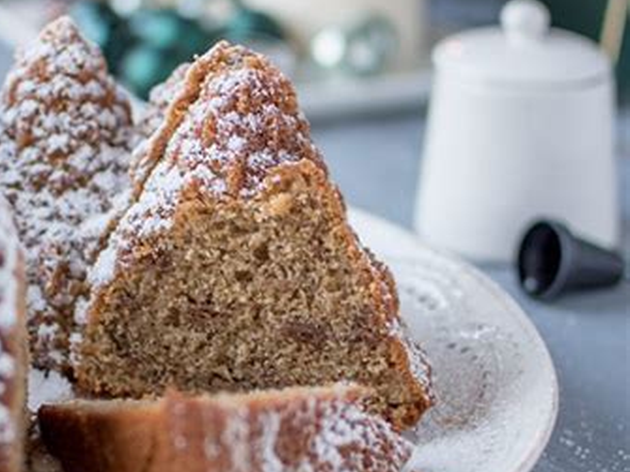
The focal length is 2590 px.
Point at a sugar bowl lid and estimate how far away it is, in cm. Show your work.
Position in the image: (523, 51)
Edges: (437, 47), (610, 62)
Span in the image = sqrt((610 - 437)^2 + (62 - 47)^2) = 174 px
Physical span: about 6.3 cm
Distance = focal length * physical span / span in the image = 2590 * 6.3 / 174 = 93.8 cm
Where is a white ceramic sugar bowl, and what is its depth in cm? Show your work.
Position in the image: (518, 136)
Edges: (489, 260), (546, 8)
Span in the image = sqrt((546 - 489)^2 + (260 - 8)^2) = 258 px
Physical span: about 9.4 cm
Distance = focal length * physical span / span in the image = 2590 * 9.4 / 258 = 94.4 cm
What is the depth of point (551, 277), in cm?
92.9
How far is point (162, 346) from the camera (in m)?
0.772
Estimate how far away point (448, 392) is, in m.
0.776
